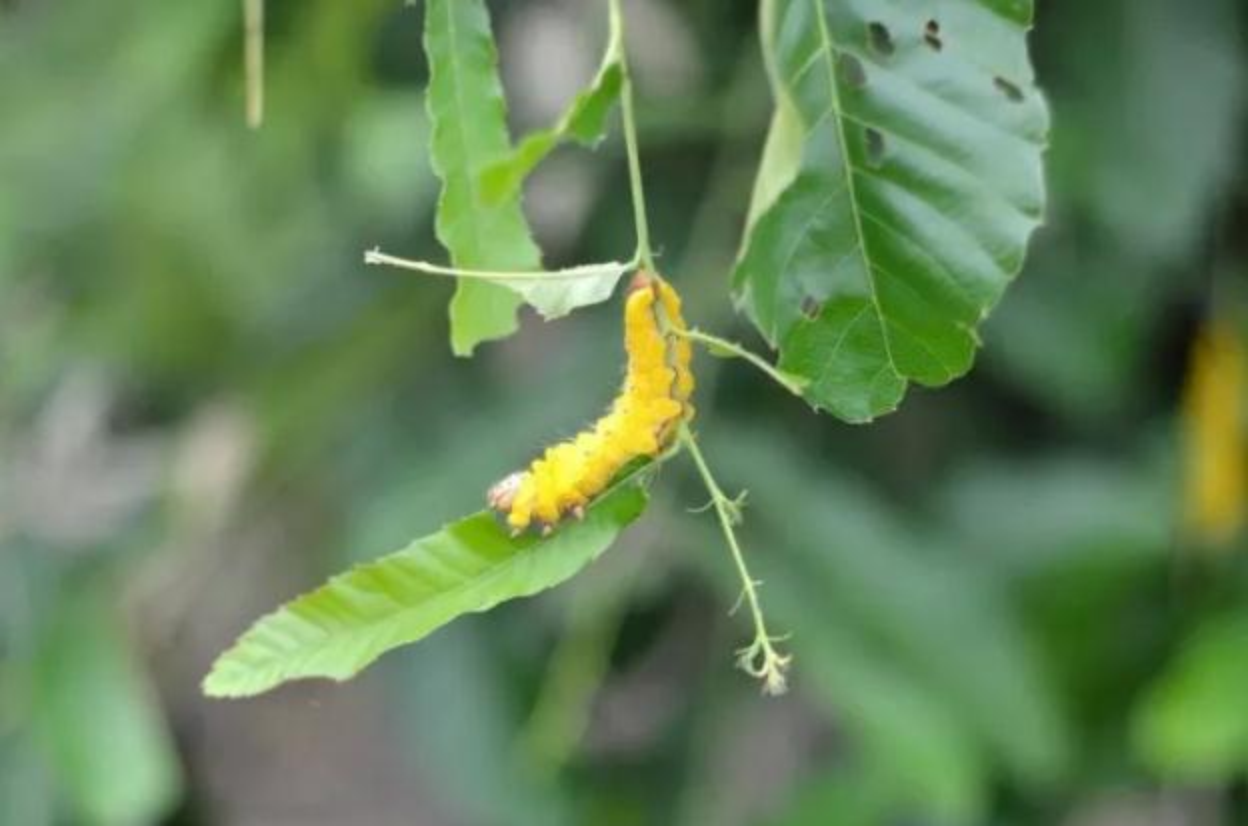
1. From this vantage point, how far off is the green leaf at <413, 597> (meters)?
0.41 m
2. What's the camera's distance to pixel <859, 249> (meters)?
0.43 m
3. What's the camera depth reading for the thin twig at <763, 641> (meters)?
0.40 m
